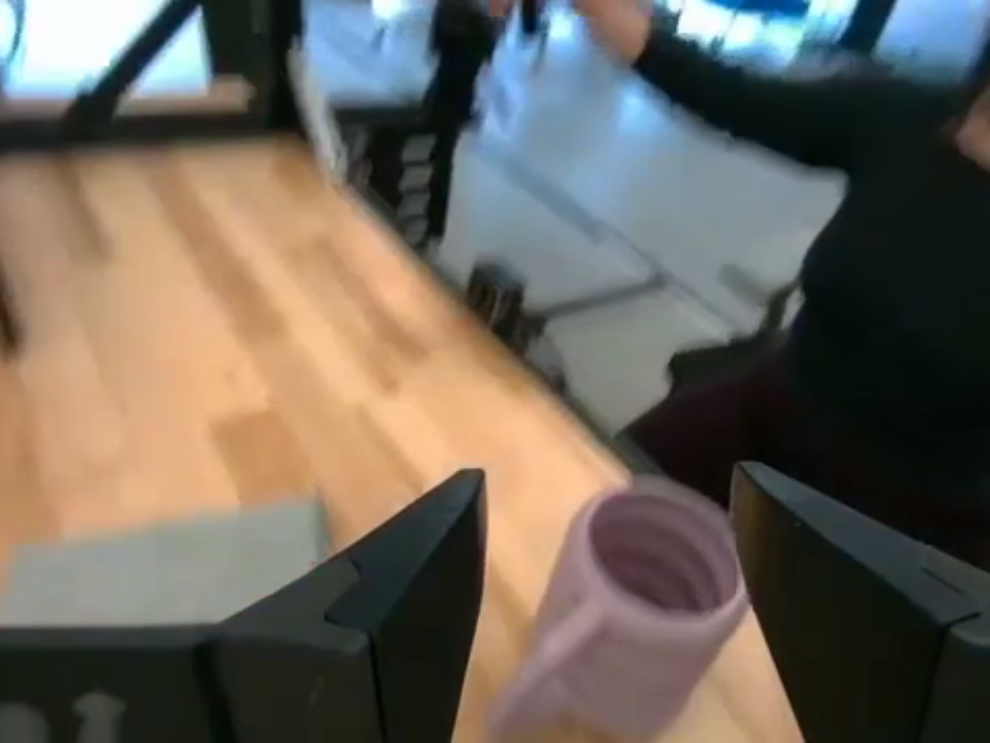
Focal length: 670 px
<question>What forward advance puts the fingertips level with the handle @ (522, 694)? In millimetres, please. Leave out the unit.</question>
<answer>114</answer>
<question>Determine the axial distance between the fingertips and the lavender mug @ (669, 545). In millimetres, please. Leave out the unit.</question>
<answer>187</answer>
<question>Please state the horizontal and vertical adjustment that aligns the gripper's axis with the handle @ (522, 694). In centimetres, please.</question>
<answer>left 2.0 / down 15.8</answer>
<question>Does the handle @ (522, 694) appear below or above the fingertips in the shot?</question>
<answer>below</answer>
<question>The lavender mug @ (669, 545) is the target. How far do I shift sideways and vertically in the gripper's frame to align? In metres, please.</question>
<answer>right 0.050 / down 0.135</answer>
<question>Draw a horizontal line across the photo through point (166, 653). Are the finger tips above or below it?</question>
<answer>above</answer>
